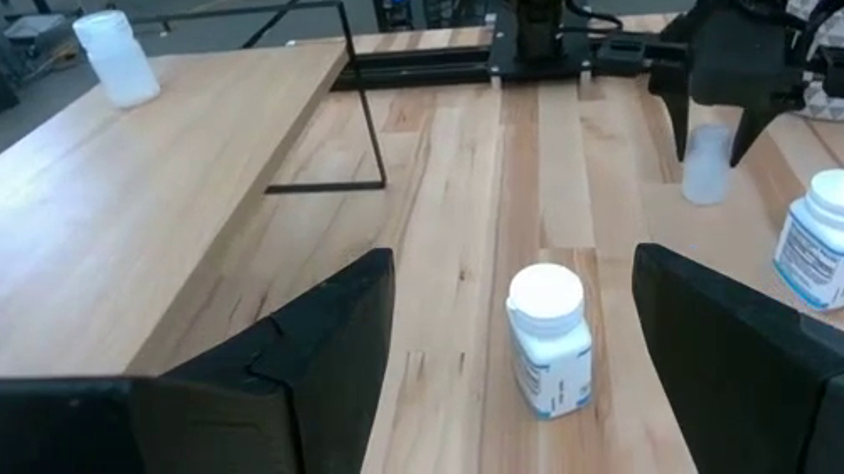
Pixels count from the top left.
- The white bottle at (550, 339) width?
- About 4.1 cm
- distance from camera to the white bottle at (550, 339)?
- About 28.8 cm
